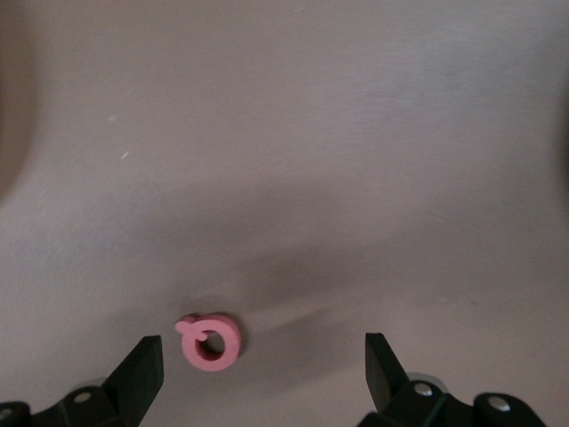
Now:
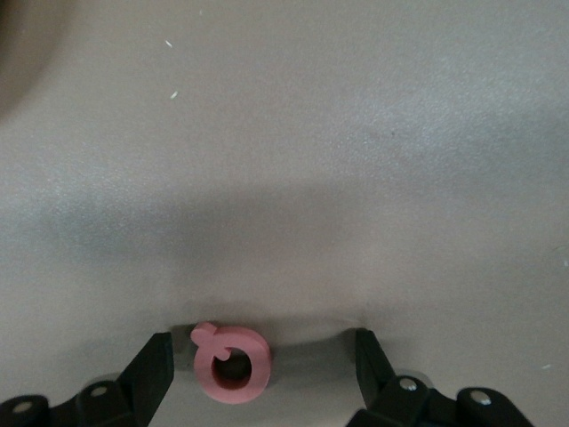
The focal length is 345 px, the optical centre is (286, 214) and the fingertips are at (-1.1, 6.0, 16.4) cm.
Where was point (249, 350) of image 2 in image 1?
[222, 331]
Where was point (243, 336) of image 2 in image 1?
[217, 321]
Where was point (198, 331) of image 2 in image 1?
[181, 323]
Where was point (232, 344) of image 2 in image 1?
[209, 328]
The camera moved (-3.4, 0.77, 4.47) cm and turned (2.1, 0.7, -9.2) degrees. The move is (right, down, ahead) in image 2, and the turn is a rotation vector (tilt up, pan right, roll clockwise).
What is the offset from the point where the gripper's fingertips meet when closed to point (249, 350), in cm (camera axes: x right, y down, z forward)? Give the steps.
In image 1: (222, 331)
Lens distortion: small
Without the rotation = (222, 331) rotated by (-2.1, -0.7, 9.2) degrees = (198, 333)
Parallax in x = 198 − 249 = -51 px
Pixels from centre = 198 − 286 = -88 px
Depth = (focal length × move right − pixels from centre × move ahead) ÷ parallax = (345 × (-3.4) − (-88) × 4.47) ÷ (-51) = (-1173 − (-393.36)) ÷ (-51) = -779.64 ÷ (-51) = 15.3 cm
Right of the camera = (x − centre x) × depth ÷ focal length = (249 − 286) × 15.3 ÷ 345 = -1.6 cm
Down from the camera = (y − centre y) × depth ÷ focal length = (350 − 214) × 15.3 ÷ 345 = 6.0 cm
Offset = (right, down, depth) − fingertips = (-1.6, 6.0, 15.3) − (-1.1, 6.0, 16.4) = (-0.5, 0.0, -1.1) cm
Between the fingers? yes
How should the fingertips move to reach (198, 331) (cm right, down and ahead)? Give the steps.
In image 1: (181, 323)
Lens distortion: small
Without the rotation = (181, 323) rotated by (-2.1, -0.7, 9.2) degrees = (158, 319)
Parallax in x = 158 − 198 = -40 px
Pixels from centre = 158 − 286 = -128 px
Depth = (focal length × move right − pixels from centre × move ahead) ÷ parallax = (345 × (-3.4) − (-128) × 4.47) ÷ (-40) = (-1173 − (-572.16)) ÷ (-40) = -600.84 ÷ (-40) = 15.0 cm
Right of the camera = (x − centre x) × depth ÷ focal length = (198 − 286) × 15.0 ÷ 345 = -3.8 cm
Down from the camera = (y − centre y) × depth ÷ focal length = (331 − 214) × 15.0 ÷ 345 = 5.1 cm
Offset = (right, down, depth) − fingertips = (-3.8, 5.1, 15.0) − (-1.1, 6.0, 16.4) = (-2.7, -0.9, -1.4) cm
Between the fingers? maybe
